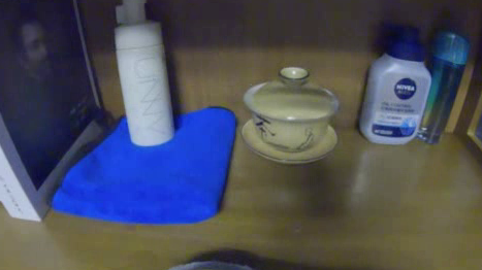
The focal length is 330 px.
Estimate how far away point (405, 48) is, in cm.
24.5
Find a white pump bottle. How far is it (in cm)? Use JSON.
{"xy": [140, 49], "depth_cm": 25.9}
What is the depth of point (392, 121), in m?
0.289
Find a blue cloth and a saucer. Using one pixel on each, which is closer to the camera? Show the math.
Blue cloth: at (135, 183), depth: about 24.7 cm
Saucer: at (291, 158), depth: about 27.9 cm
Comparison: 24.7 < 27.9
Closer: blue cloth
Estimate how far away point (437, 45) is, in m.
0.247
